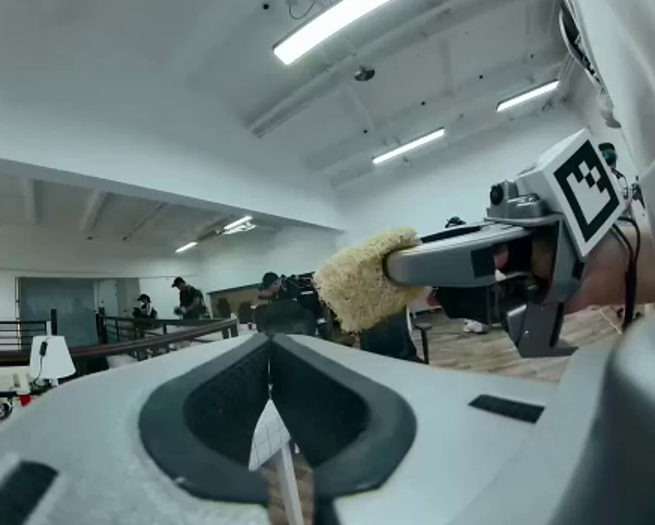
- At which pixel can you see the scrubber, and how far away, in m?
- 366,276, 0.2 metres
